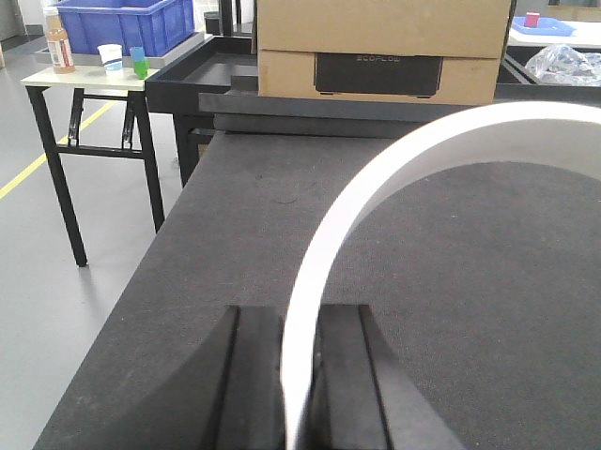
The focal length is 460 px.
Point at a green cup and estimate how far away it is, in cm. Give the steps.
Pixel: (140, 65)
Opposite edges: (137, 46), (143, 78)
Span in the image = sqrt((143 - 137)**2 + (78 - 46)**2) = 33 px
Real span ~ 10.4 cm
Depth = focal length * real span / span in the image = 460 * 10.4 / 33 = 145.0 cm
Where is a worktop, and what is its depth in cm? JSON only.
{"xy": [234, 244], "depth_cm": 65.9}
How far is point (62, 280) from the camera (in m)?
1.909
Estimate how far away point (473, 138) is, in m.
0.126
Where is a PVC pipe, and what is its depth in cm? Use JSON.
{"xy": [306, 300], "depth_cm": 9.7}
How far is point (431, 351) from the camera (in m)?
0.488
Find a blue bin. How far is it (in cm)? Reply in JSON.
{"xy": [123, 23], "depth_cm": 167.8}
